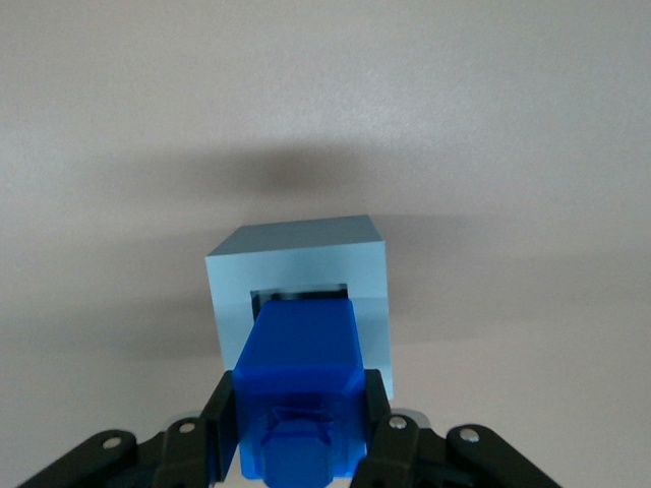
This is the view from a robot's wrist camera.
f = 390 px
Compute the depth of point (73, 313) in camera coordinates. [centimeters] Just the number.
28.9
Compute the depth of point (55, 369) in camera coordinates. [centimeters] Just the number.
30.0
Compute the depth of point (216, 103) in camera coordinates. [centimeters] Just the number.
25.6
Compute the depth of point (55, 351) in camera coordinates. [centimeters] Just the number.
29.6
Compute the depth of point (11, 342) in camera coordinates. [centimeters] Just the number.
29.4
